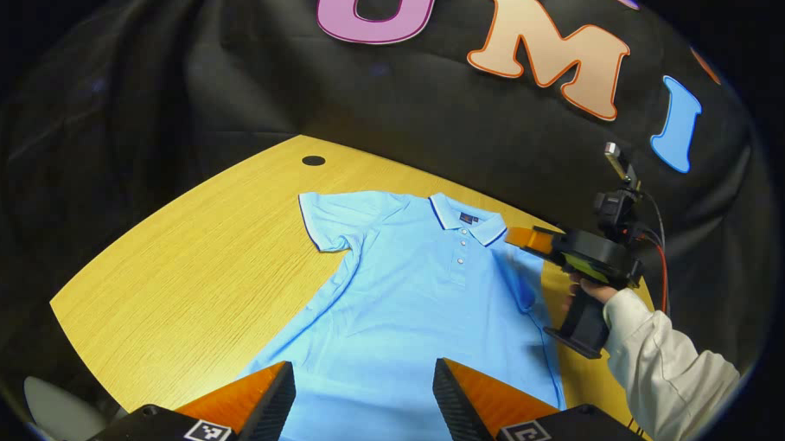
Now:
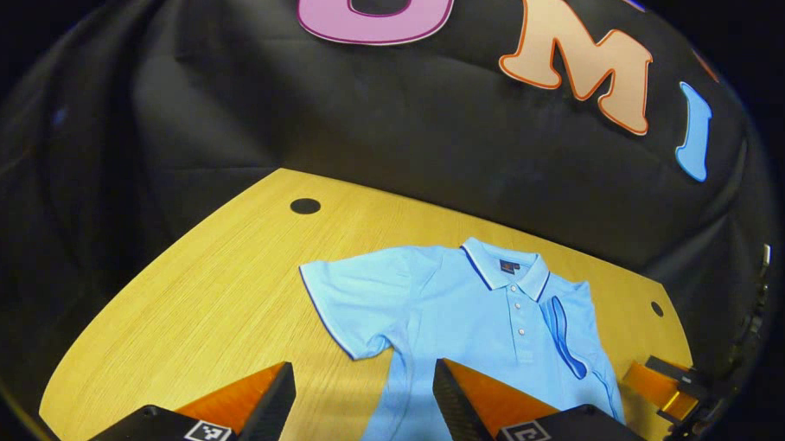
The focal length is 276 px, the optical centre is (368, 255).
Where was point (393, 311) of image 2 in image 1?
[358, 227]
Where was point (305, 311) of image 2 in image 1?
[295, 223]
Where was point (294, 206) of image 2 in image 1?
[304, 160]
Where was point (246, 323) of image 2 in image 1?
[254, 227]
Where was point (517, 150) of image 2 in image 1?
[486, 126]
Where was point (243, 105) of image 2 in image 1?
[274, 85]
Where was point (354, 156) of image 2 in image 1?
[357, 127]
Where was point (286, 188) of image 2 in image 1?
[301, 148]
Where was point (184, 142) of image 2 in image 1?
[225, 111]
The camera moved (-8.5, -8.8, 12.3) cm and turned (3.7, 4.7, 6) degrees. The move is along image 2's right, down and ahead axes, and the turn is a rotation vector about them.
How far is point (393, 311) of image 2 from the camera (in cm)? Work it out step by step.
In image 1: (358, 227)
Lens distortion: too large to triangulate
Depth by eye ≈ 31.0 cm
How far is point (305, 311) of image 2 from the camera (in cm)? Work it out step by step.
In image 1: (295, 223)
Lens distortion: too large to triangulate
Depth by eye ≈ 29.6 cm
